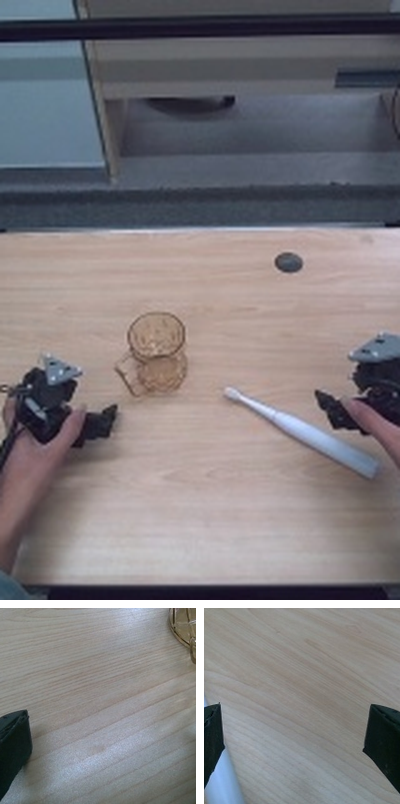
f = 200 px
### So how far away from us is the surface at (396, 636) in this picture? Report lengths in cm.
27.7 cm

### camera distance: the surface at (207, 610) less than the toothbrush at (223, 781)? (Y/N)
N

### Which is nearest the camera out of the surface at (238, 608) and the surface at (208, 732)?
The surface at (208, 732)

